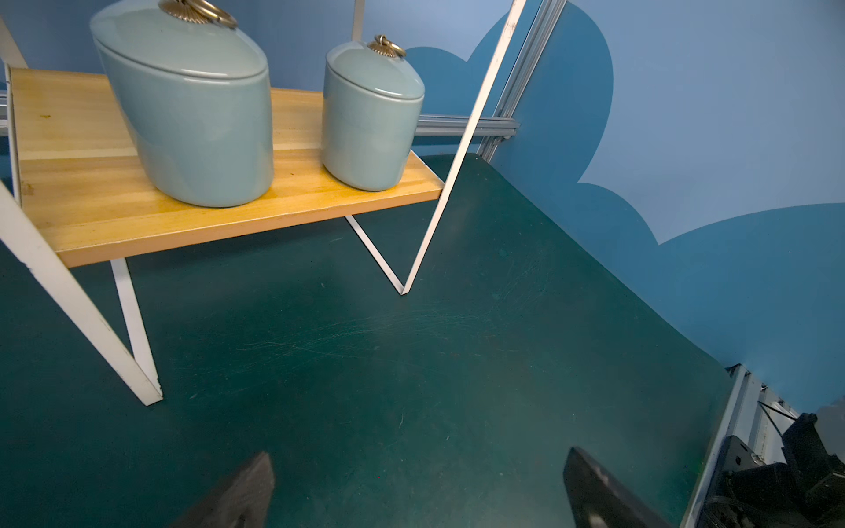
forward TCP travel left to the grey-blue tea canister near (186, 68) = 106 mm
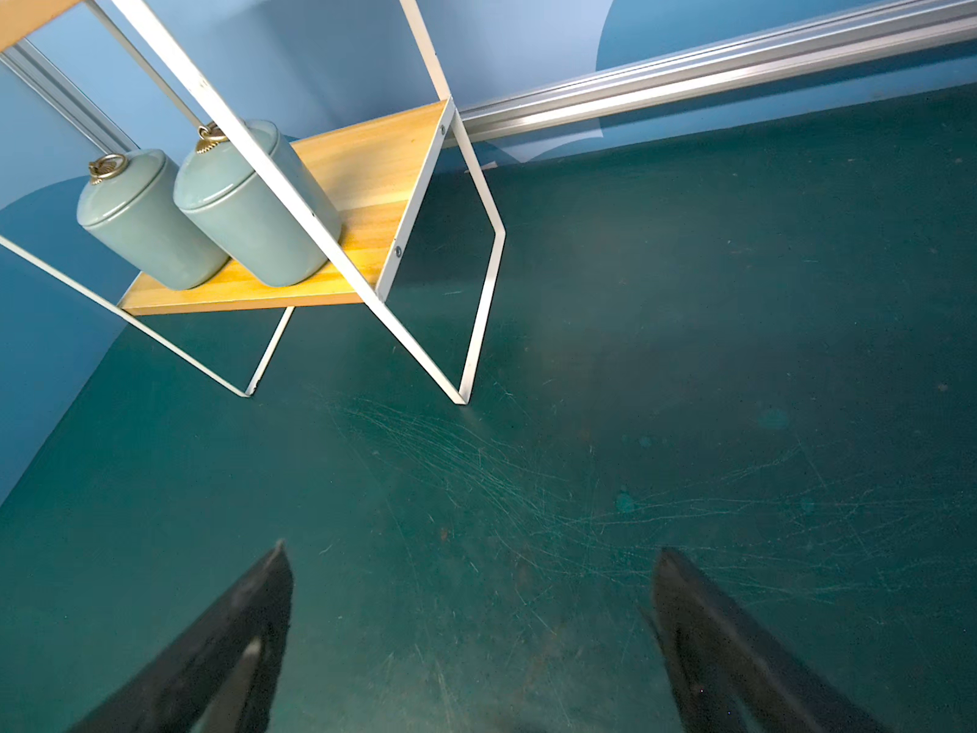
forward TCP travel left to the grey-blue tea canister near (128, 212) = 240 mm
